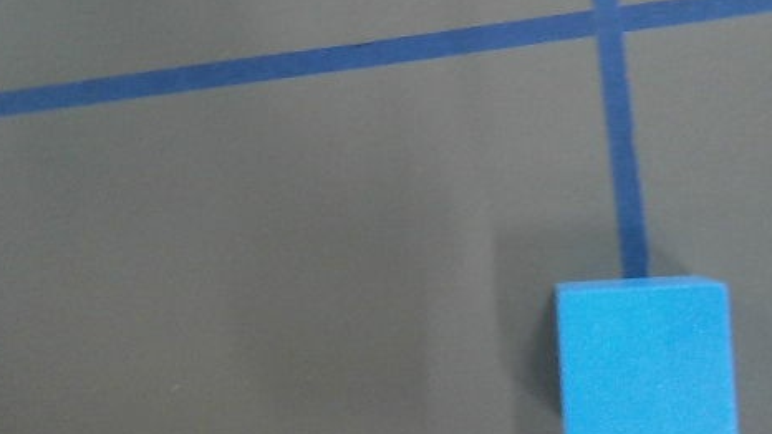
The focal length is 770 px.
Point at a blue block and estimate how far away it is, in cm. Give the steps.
Location: (646, 353)
Edge pixels: (560, 373), (732, 362)
Size in the image = sqrt((732 - 560)^2 + (373 - 362)^2) = 172 px
True size ≈ 5.0 cm
Depth = focal length * true size / size in the image = 770 * 5.0 / 172 = 22.4 cm
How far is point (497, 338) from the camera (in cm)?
27.1
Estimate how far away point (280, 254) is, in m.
0.280
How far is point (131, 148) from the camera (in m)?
0.288
